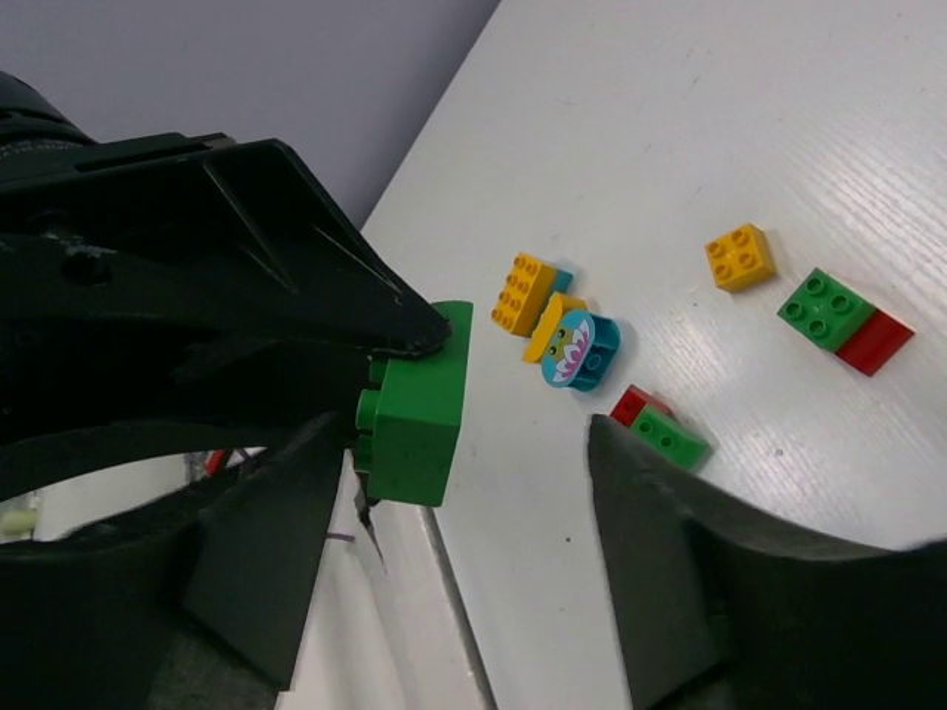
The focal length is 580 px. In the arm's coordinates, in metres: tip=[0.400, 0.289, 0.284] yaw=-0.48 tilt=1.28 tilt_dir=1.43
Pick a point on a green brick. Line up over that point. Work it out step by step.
Green brick: at (826, 311)
Where the gripper would land: (464, 424)
Offset right in the picture ≈ 0.017 m
Offset up in the picture ≈ 0.078 m
Picture right, in the arm's axes = (cos(yaw), sin(yaw)) = (cos(-0.48), sin(-0.48)) = (0.887, -0.462)
Picture up, in the arm's axes = (-sin(yaw), cos(yaw)) = (0.462, 0.887)
Move = offset right × picture right + offset up × picture up = 0.017 × (0.887, -0.462) + 0.078 × (0.462, 0.887) = (0.051, 0.061) m
Target = tip + move = (0.400, 0.289) + (0.051, 0.061) = (0.451, 0.350) m
Length of the move = √(0.051² + 0.061²) = 0.080 m
Lined up before the move (within 0.02 m)? 0.080 ≥ 0.02, so no
